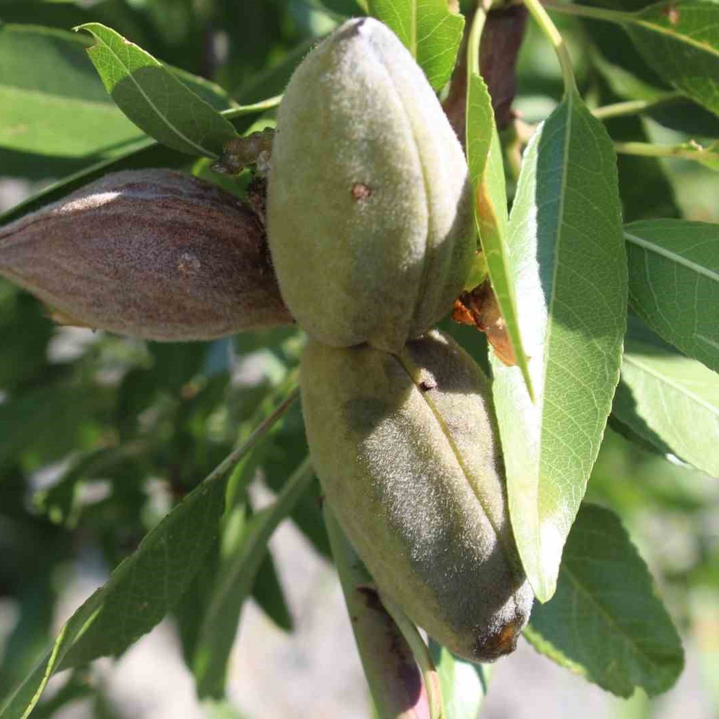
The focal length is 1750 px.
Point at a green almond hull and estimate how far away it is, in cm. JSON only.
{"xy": [420, 487], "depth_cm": 20.4}
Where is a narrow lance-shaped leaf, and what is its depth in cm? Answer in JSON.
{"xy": [560, 332], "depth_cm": 20.5}
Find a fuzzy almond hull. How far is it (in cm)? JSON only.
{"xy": [144, 257], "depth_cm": 21.8}
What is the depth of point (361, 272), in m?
0.198
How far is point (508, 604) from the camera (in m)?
0.203
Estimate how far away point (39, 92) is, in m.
0.276
